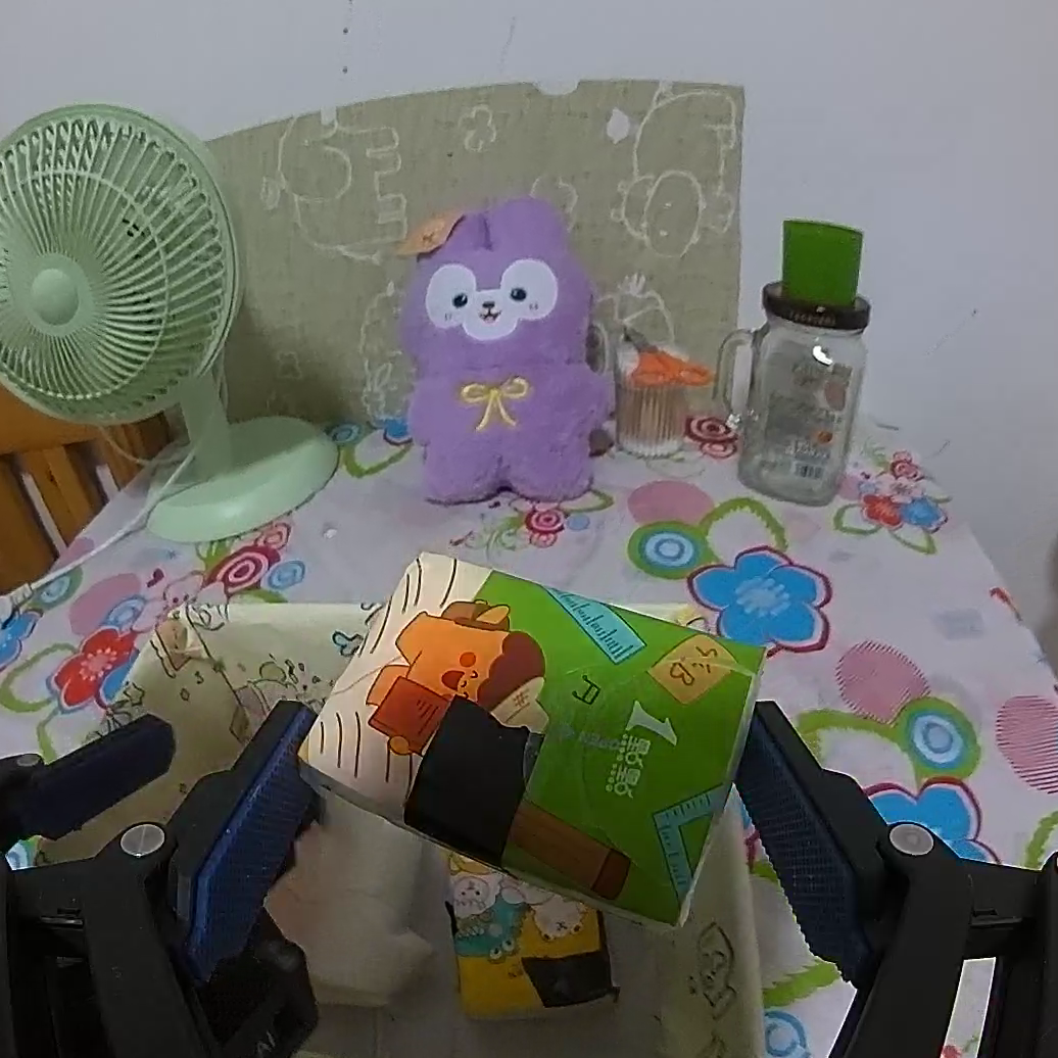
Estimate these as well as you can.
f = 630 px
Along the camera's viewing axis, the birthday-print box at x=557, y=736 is 3.9 in out.
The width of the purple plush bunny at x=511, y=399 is 4.7 in.
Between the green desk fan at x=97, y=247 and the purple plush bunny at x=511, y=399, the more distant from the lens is the purple plush bunny.
